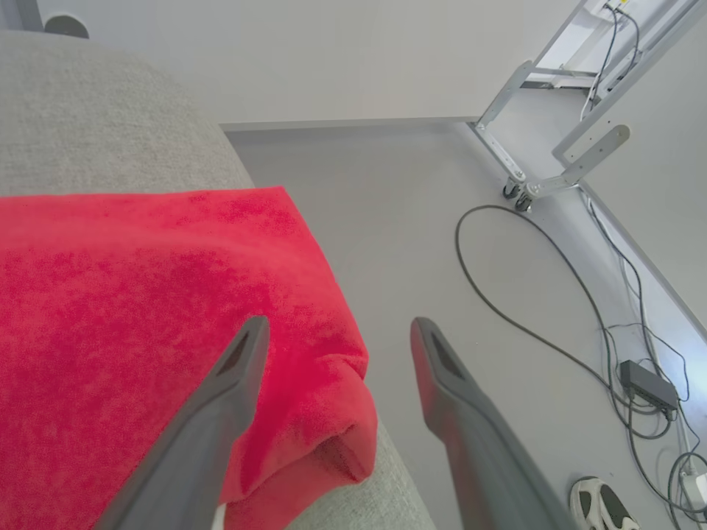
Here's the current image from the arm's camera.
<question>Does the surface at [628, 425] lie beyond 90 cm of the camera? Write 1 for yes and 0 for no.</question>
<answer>0</answer>
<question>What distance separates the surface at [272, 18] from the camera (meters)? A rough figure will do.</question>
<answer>The camera is separated from the surface at [272, 18] by 0.50 m.</answer>
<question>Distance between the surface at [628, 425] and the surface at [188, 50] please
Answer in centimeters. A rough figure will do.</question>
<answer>In the real scene, the surface at [628, 425] and the surface at [188, 50] are separated by 91 cm, point to point.</answer>
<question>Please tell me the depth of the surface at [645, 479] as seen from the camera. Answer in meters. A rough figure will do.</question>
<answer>Seen from the camera, the surface at [645, 479] lies at a depth of 0.59 m.</answer>
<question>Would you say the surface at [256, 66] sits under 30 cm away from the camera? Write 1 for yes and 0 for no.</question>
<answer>0</answer>
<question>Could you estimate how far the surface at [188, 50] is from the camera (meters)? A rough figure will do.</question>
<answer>From where the picture was taken, the surface at [188, 50] is about 0.48 m away.</answer>
